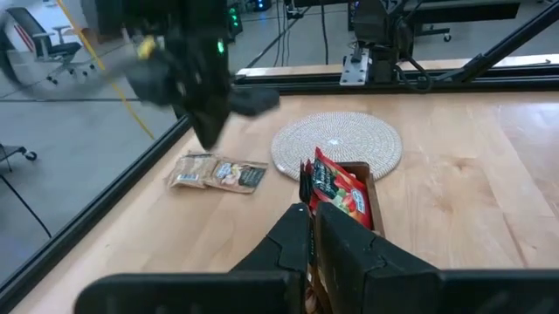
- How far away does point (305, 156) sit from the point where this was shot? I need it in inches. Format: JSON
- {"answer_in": 16.7}
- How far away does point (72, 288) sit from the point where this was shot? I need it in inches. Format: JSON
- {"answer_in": 12.1}
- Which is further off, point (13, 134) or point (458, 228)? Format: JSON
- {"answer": "point (13, 134)"}
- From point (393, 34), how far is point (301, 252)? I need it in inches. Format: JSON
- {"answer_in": 21.5}
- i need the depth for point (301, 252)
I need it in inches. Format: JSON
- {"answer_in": 2.6}
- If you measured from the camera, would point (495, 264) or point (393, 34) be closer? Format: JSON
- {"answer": "point (495, 264)"}
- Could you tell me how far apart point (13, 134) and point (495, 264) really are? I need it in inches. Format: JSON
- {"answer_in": 157.2}
